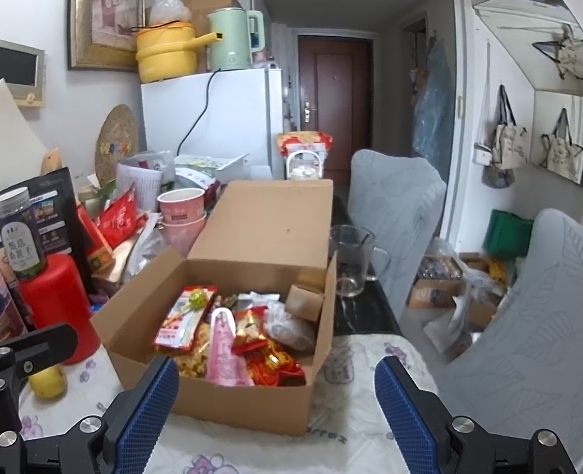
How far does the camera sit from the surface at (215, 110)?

about 1.021 m

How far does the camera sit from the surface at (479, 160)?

about 1.687 m

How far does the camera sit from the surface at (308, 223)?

about 0.554 m

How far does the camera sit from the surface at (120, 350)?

about 0.325 m

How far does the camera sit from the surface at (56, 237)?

about 0.427 m

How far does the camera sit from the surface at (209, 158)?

about 0.930 m

